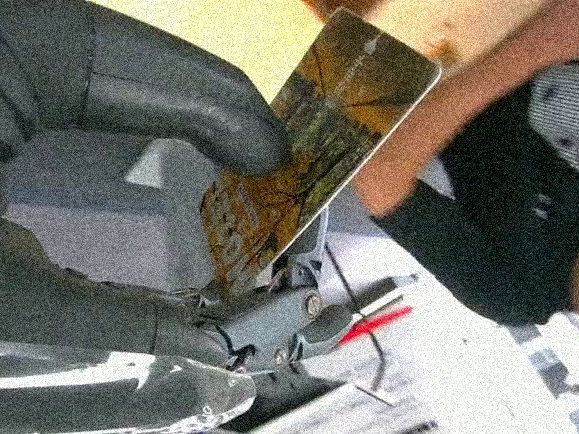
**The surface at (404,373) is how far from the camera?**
471 cm from the camera.

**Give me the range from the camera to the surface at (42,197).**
139 cm or so.

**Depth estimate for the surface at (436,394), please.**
It's 460 cm away.

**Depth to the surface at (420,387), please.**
Approximately 464 cm.

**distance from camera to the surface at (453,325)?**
480 cm.

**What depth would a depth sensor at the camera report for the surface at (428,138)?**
The surface at (428,138) sits about 54 cm away.

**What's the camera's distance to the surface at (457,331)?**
Around 478 cm.

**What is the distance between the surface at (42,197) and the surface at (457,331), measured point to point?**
Best guess: 471 cm.

